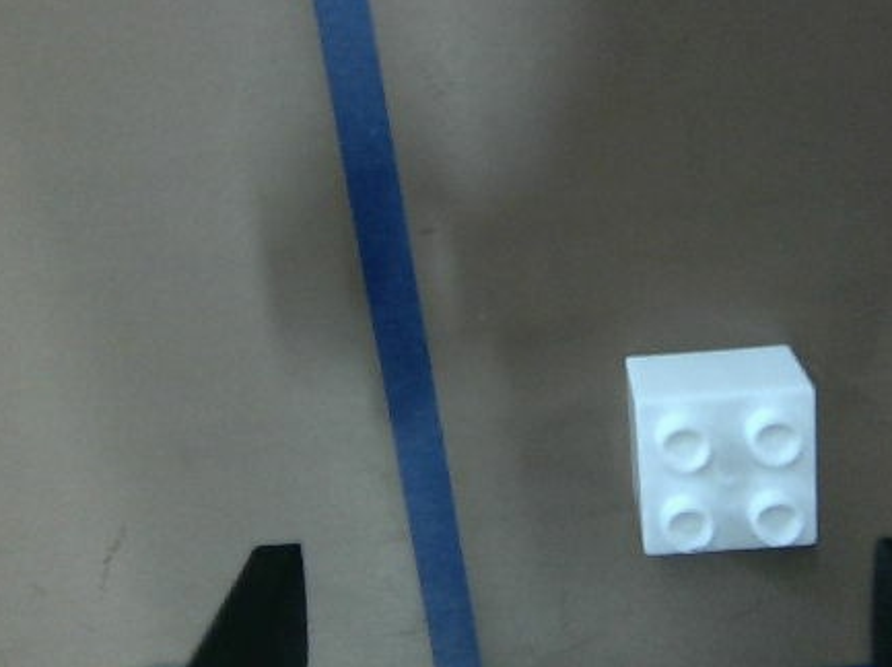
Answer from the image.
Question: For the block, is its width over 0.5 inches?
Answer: Yes.

